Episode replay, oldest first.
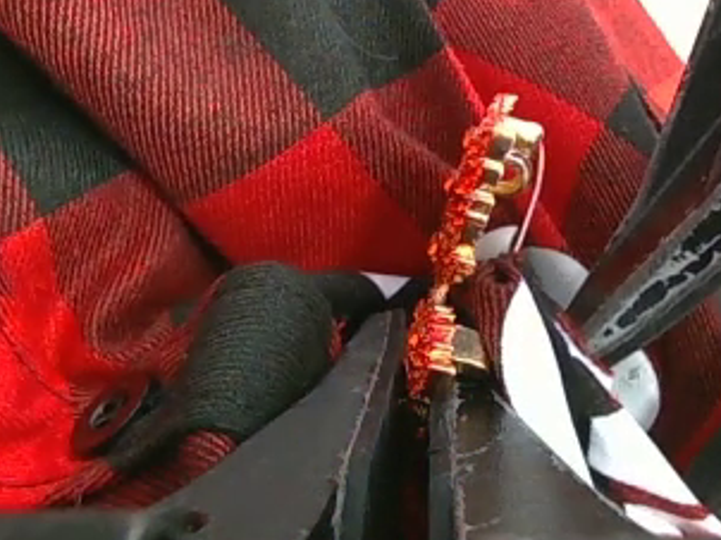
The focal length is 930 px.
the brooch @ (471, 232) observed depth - 12.4 cm.
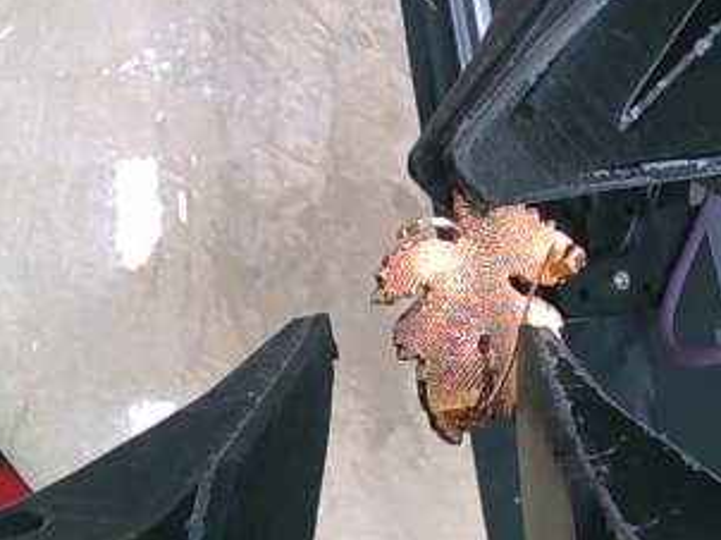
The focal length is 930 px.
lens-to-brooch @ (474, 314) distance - 14.4 cm.
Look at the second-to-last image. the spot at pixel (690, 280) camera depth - 10.8 cm.
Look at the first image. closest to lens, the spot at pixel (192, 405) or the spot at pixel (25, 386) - The spot at pixel (192, 405).
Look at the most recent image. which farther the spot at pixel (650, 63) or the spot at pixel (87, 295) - The spot at pixel (87, 295).
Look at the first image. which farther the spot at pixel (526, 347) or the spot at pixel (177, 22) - The spot at pixel (177, 22).
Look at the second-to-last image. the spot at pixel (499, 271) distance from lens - 12.2 cm.
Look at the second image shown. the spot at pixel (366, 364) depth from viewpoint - 38.7 cm.
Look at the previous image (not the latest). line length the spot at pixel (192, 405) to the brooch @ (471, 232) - 4.3 cm.
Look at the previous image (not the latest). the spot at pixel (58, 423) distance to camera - 13.0 cm.
